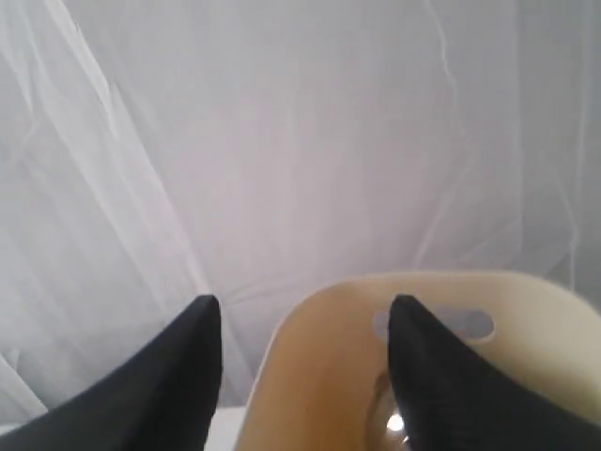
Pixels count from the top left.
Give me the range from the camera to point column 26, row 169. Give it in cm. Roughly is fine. 37
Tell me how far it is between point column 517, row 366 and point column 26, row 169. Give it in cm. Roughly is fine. 39
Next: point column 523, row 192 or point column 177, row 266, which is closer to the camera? point column 523, row 192
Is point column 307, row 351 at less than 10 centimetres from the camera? No.
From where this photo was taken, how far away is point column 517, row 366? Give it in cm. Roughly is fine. 29
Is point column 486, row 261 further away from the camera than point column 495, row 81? Yes.
